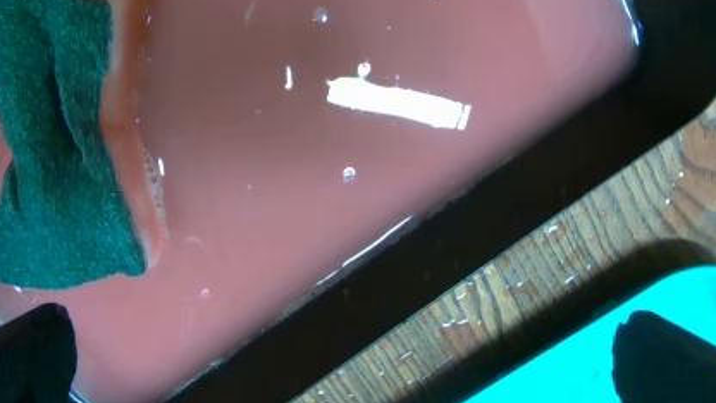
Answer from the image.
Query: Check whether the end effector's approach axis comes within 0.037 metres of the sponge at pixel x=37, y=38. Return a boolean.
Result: False
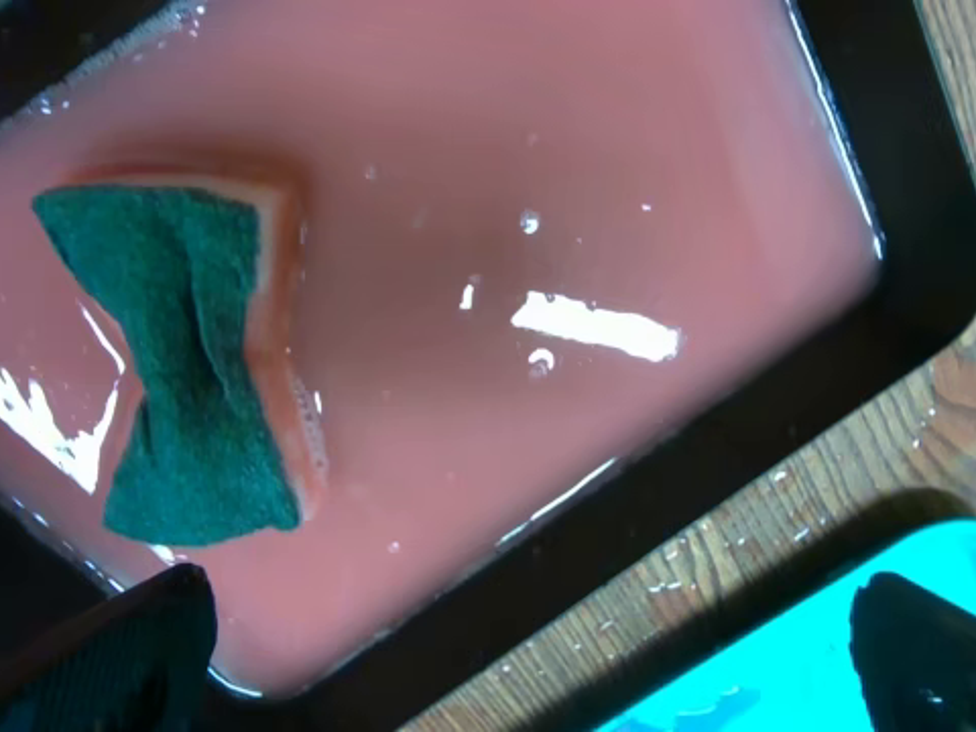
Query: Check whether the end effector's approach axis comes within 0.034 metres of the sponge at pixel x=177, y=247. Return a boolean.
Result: False
